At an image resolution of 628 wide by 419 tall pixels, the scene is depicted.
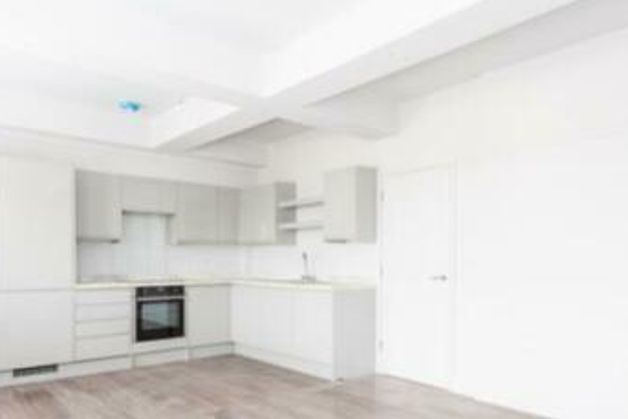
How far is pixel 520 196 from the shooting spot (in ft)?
13.5

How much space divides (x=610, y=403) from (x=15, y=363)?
196 inches

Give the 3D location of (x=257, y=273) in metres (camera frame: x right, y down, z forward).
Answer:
(-0.75, 0.90, 7.10)

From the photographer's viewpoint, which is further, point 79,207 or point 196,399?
point 79,207

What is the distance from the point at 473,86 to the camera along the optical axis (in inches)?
180

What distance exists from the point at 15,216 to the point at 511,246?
439 cm

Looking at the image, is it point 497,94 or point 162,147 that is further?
point 162,147

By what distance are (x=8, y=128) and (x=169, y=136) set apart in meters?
1.49

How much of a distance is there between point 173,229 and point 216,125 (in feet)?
6.31

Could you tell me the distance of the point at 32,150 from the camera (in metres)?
5.68

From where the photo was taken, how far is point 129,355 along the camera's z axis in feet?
18.2

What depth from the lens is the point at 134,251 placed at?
6.35 m

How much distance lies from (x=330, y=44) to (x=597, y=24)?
176 centimetres

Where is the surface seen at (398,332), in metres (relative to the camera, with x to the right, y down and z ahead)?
(0.85, 1.23, 5.08)

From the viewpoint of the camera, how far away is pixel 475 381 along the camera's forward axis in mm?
4292

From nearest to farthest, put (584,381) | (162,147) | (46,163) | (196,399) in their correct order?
(584,381), (196,399), (46,163), (162,147)

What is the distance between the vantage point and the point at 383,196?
17.7 feet

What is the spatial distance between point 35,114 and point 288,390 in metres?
3.58

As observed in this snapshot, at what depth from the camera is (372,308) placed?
532 centimetres

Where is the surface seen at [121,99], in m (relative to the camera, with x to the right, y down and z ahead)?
(-1.87, -1.05, 5.44)

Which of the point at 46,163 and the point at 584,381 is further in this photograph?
the point at 46,163

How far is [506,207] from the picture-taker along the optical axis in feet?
13.8

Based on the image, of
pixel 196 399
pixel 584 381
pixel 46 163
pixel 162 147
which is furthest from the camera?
pixel 162 147
